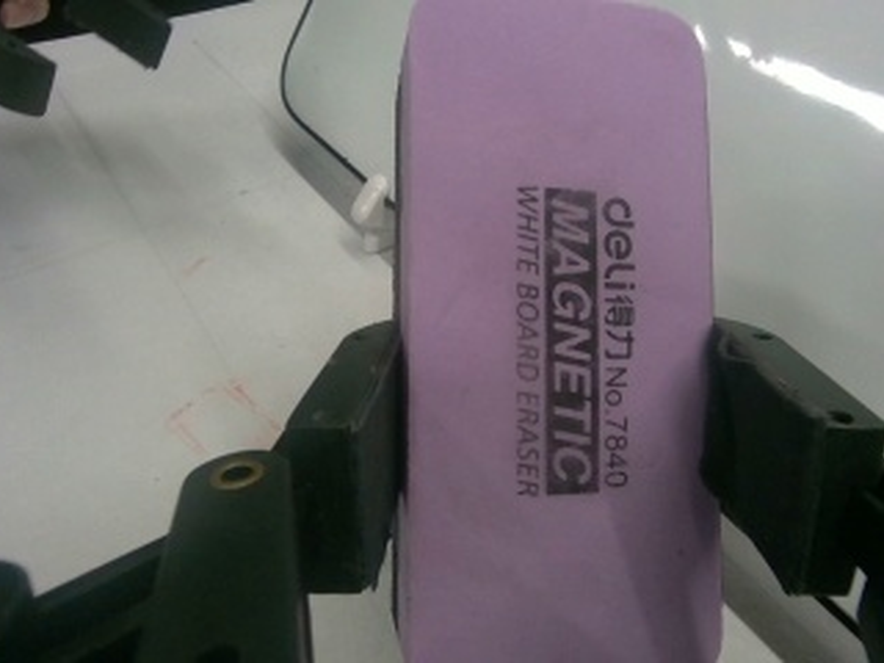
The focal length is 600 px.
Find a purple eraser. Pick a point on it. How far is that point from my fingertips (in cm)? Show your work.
Where the fingertips would meet: at (549, 365), depth ≈ 11.2 cm
Purple eraser: at (562, 509), depth ≈ 8.8 cm
Ahead = object depth − fingertip depth = 8.8 − 11.2 = -2.4 cm
Right of the fingertips ≈ 0.0 cm
Down from the fingertips ≈ 2.0 cm
Distance = √(ahead² + right² + down²) = √((-2.4)² + 0.0² + 2.0²) = 3.1 cm
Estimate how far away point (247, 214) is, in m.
0.29
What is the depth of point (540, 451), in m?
0.09
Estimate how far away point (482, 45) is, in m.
0.09
